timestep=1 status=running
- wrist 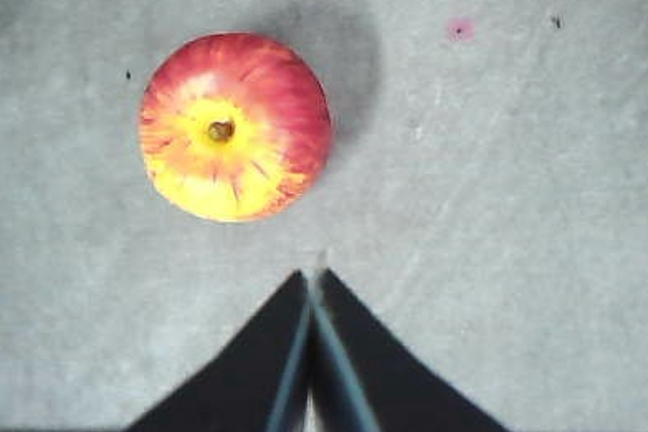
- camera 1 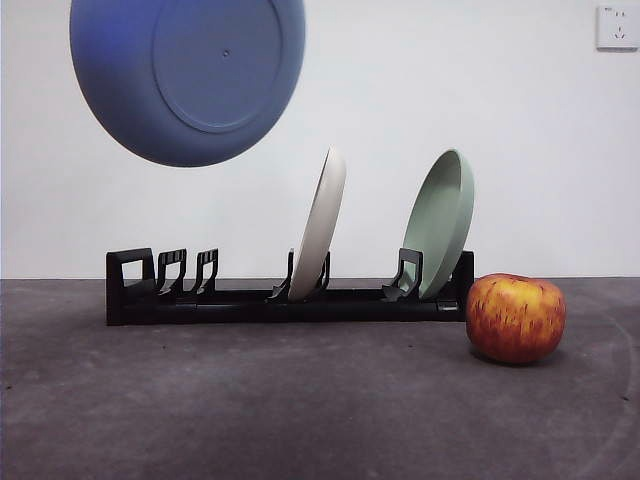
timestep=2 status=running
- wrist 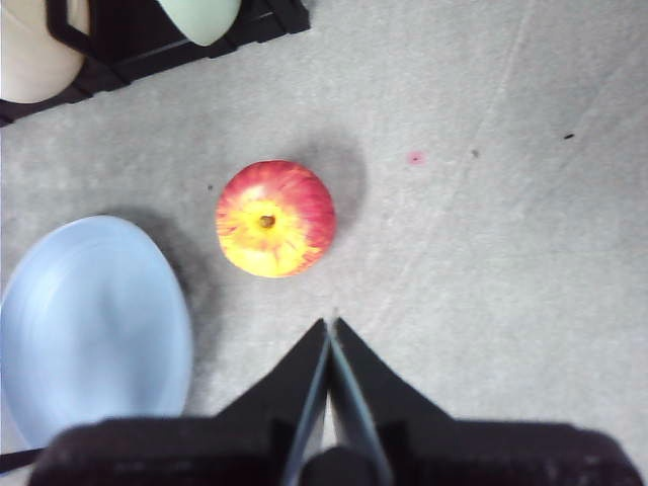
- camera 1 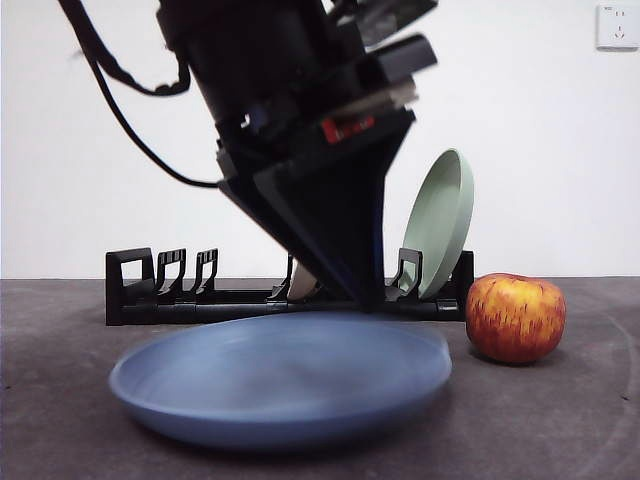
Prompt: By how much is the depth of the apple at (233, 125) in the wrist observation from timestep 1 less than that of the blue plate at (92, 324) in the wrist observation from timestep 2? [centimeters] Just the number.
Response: 11.4

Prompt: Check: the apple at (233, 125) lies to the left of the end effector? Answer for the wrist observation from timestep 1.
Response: Yes

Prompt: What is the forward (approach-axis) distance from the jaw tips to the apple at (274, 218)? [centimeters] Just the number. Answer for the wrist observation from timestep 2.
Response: 14.4

